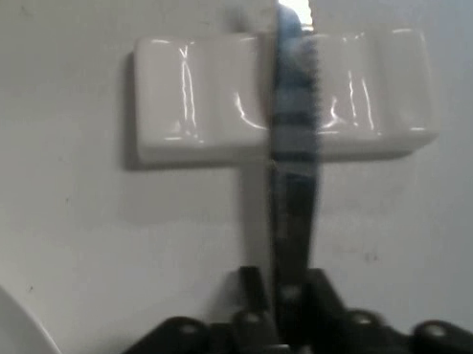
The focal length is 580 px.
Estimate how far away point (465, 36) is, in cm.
22.3
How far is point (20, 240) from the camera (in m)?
0.204
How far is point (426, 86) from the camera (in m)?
0.199
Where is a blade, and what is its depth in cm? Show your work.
Location: (292, 170)
Edges: (271, 160), (317, 160)
Size in the image = 317 - 271 = 46 px
Physical size ~ 1.5 cm
Depth = focal length * physical size / size in the image = 580 * 1.5 / 46 = 18.9 cm
